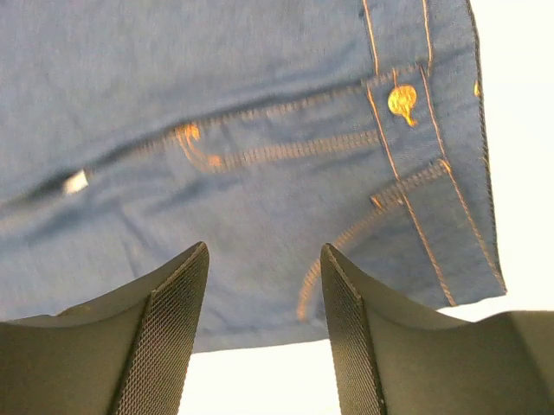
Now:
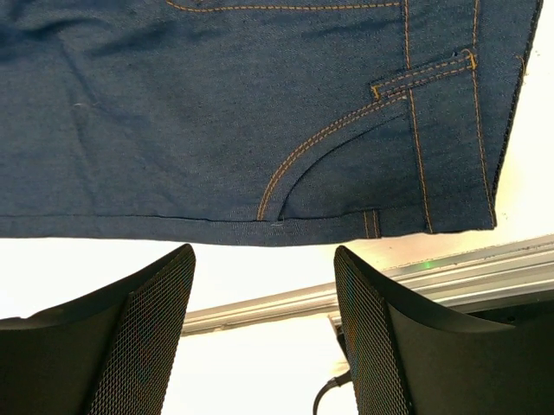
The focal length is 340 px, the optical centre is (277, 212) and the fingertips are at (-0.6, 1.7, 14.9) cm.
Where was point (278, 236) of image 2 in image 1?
[317, 332]
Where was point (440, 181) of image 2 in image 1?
[448, 261]
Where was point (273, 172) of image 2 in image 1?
[305, 278]
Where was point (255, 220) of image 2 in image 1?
[296, 320]
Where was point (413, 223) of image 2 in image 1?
[436, 301]
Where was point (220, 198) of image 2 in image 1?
[262, 307]
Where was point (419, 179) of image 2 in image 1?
[430, 263]
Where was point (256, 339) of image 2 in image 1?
out of view
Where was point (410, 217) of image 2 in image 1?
[432, 296]
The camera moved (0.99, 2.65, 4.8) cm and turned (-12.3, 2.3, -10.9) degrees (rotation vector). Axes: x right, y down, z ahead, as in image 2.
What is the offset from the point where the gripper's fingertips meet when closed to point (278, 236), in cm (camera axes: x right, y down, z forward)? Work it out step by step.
Match in image 1: (317, 332)
Lens distortion: small
Corrected for the turn = (317, 332) rotated by (12.3, -2.3, 10.9) degrees = (286, 259)
Shift in y = 259 - 236 = 23 px
Pixels from centre = 259 - 212 = 47 px
Depth = (focal length · move down - pixels from centre · move ahead) / shift = (340 · 2.65 - 47 · 4.8) / 23 = (901 - 225.6) / 23 = 675.4 / 23 = 29.4 cm
Right of the camera = (x - centre x) · depth / focal length = (278 - 277) · 29.4 / 340 = 0.1 cm
Down from the camera = (y - centre y) · depth / focal length = (236 - 212) · 29.4 / 340 = 2.1 cm
From the fingertips = (right, down, depth) - fingertips = (0.1, 2.1, 29.4) - (-0.6, 1.7, 14.9) = (0.7, 0.4, 14.5) cm
Between the fingers? no
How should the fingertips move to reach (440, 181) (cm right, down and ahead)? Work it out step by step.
Match in image 1: (448, 261)
Lens distortion: small
Corrected for the turn = (448, 261) rotated by (12.3, -2.3, 10.9) degrees = (423, 217)
Shift in y = 217 - 181 = 36 px
Pixels from centre = 217 - 212 = 5 px
Depth = (focal length · move down - pixels from centre · move ahead) / shift = (340 · 2.65 - 5 · 4.8) / 36 = (901 - 24) / 36 = 877 / 36 = 24.4 cm
Right of the camera = (x - centre x) · depth / focal length = (440 - 277) · 24.4 / 340 = 11.7 cm
Down from the camera = (y - centre y) · depth / focal length = (181 - 212) · 24.4 / 340 = -2.2 cm
From the fingertips = (right, down, depth) - fingertips = (11.7, -2.2, 24.4) - (-0.6, 1.7, 14.9) = (12.3, -3.9, 9.5) cm
Between the fingers? no
